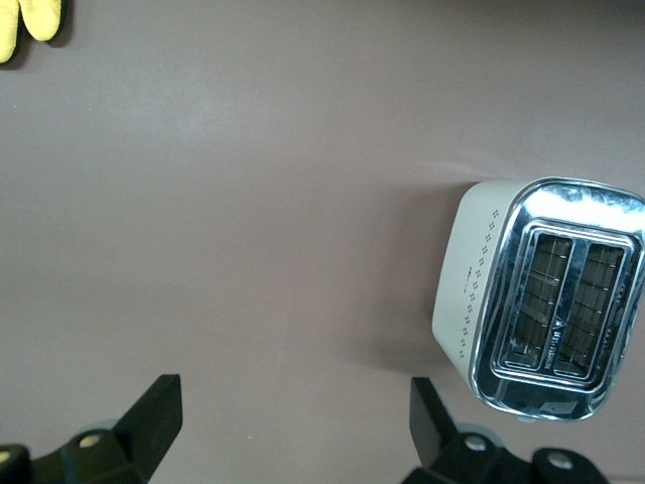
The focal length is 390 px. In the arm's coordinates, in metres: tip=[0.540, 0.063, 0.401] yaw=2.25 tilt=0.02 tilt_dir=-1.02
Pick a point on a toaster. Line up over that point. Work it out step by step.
Toaster: pixel (544, 298)
Where the gripper would land: (321, 253)
Error right in the picture ≈ 0.232 m
Error up in the picture ≈ -0.025 m
Picture right, in the arm's axes = (cos(yaw), sin(yaw)) = (cos(2.25), sin(2.25)) = (-0.628, 0.778)
Picture up, in the arm's axes = (-sin(yaw), cos(yaw)) = (-0.778, -0.628)
Move = error right × picture right + error up × picture up = 0.232 × (-0.628, 0.778) + (-0.025) × (-0.778, -0.628) = (-0.126, 0.196) m
New position = tip + move = (0.540, 0.063) + (-0.126, 0.196) = (0.414, 0.259) m
Distance to move = √((-0.126)² + 0.196²) = 0.233 m
Already lined up (within 0.02 m)? 0.233 ≥ 0.02, so no
